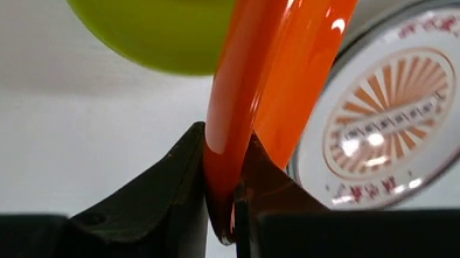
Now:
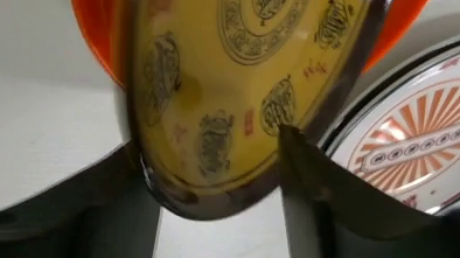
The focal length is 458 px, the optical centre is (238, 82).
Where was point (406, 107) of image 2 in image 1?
[374, 78]
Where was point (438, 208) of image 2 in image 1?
[416, 189]
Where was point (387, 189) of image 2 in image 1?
[364, 170]
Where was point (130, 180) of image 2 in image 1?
on the gripper
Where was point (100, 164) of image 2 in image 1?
on the gripper
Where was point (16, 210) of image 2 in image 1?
on the gripper
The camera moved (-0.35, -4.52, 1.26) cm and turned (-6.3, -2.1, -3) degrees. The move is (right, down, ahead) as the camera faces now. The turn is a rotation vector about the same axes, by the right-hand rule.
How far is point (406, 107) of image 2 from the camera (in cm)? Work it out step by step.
Match in image 1: (374, 78)
Lens distortion: small
With the camera's turn undone = (374, 78) rotated by (6.3, 2.1, 3) degrees = (395, 35)
Disparity in y = 35 − 107 = -72 px
Pixels from centre = 35 − 82 = -47 px
Depth = (focal length × move down − pixels from centre × move ahead) / disparity = (458 × (-4.52) − (-47) × 1.26) / (-72) = (-2070.16 − (-59.22)) / (-72) = -2010.94 / (-72) = 27.9 cm
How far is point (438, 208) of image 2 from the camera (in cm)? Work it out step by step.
Match in image 1: (416, 189)
Lens distortion: small
With the camera's turn undone = (416, 189) rotated by (6.3, 2.1, 3) degrees = (427, 148)
Disparity in y = 148 − 208 = -60 px
Pixels from centre = 148 − 82 = 66 px
Depth = (focal length × move down − pixels from centre × move ahead) / disparity = (458 × (-4.52) − 66 × 1.26) / (-60) = (-2070.16 − 83.16) / (-60) = -2153.32 / (-60) = 35.9 cm
